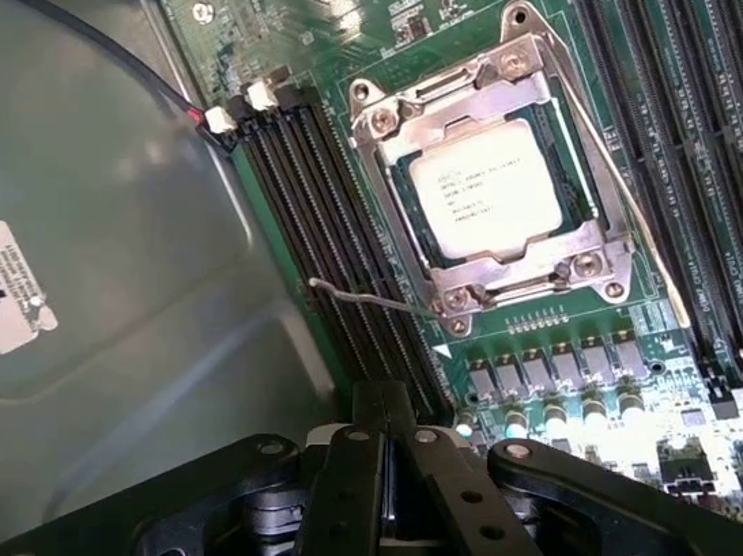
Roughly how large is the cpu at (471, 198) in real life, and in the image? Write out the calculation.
True size ≈ 4.2 cm
Edges: (427, 218), (545, 167)
Apparent size = √((545 − 427)² + (218 − 167)²) = 129 px
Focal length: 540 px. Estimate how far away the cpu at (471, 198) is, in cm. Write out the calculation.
Distance = focal length × true size ÷ apparent size = 540 × 4.2 ÷ 129 = 17.6 cm
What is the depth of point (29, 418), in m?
0.13
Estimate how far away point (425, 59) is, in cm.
18.0
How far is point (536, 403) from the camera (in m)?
0.21
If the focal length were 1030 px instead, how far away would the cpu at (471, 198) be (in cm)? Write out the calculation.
Distance = focal length × true size ÷ apparent size = 1030 × 4.2 ÷ 129 = 33.5 cm
